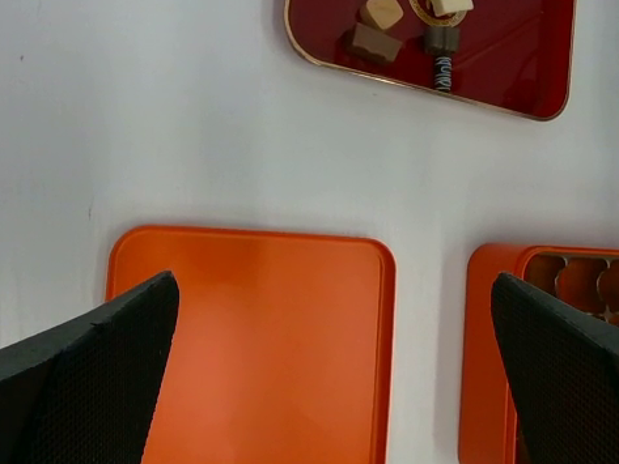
What side-to-side motion aligns the claw with the red tray near <517, 34>?
A: 5.8 inches right
B: 5.8 inches left
Answer: A
What lateral offset do the fingertips have to make up to be aligned with the orange lid?
A: 1.8 inches left
B: 1.8 inches right
Answer: A
Do we move right or left to line up with the chocolate near <368, 43>?
A: right
B: left
Answer: A
Camera distance of the chocolate near <368, 43>?
A: 6.7 inches
B: 13.6 inches
Answer: B
I need the approach-axis distance from the fingertips to the red tray near <517, 34>.
A: 21.8 inches
B: 11.9 inches
Answer: B
